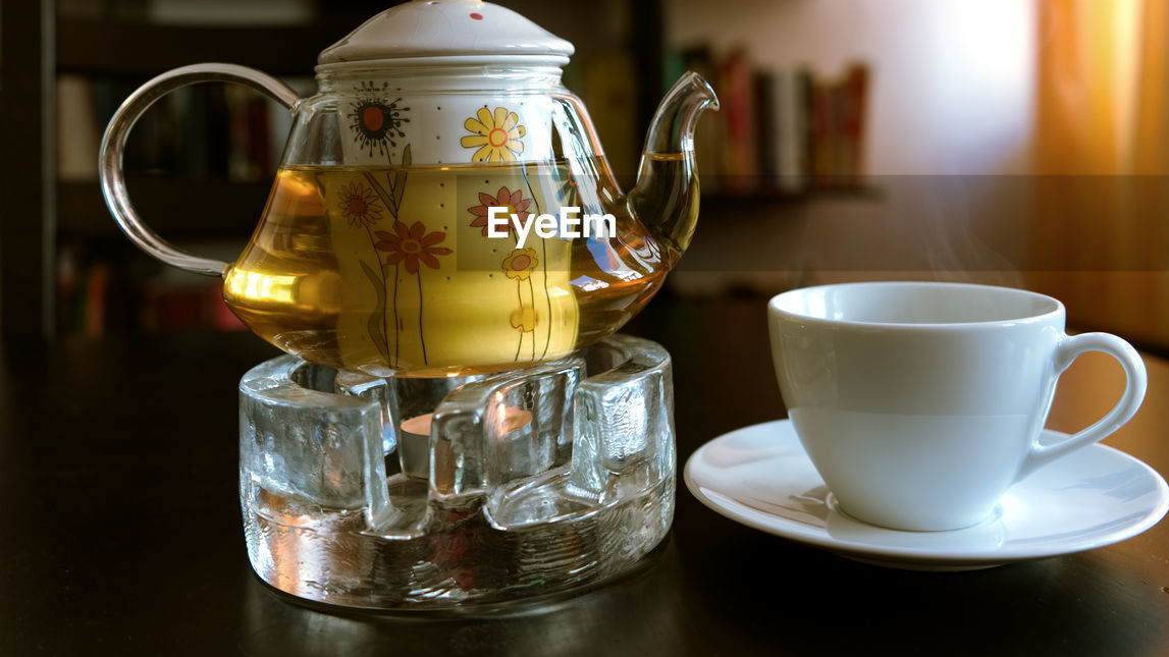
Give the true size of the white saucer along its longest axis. 5.8 in.
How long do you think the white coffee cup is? I'd guess 4.3 in.
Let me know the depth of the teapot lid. The camera is 19.6 in from the teapot lid.
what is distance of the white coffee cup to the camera Somewhere near 18.9 in.
